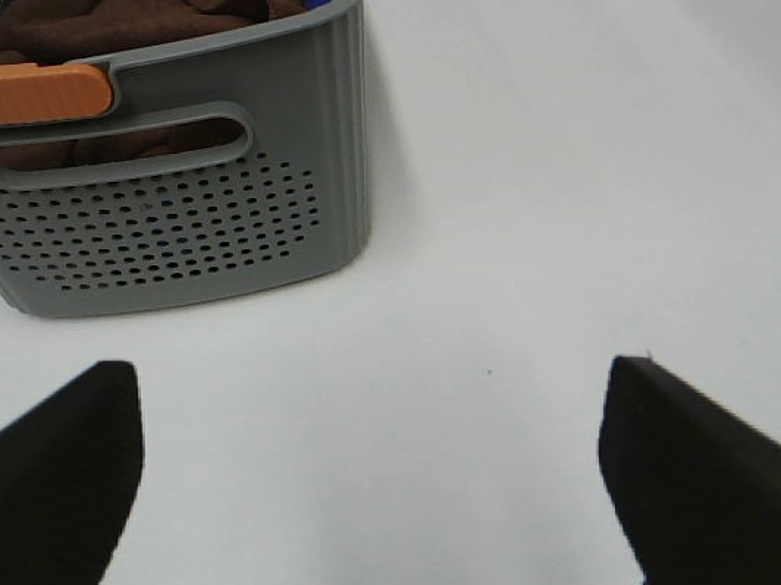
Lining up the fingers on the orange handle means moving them 13.9 cm left and 1.6 cm up.
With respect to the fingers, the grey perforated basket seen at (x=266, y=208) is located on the left.
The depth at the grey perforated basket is 38.7 cm.
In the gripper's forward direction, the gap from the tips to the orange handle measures 19.0 cm.
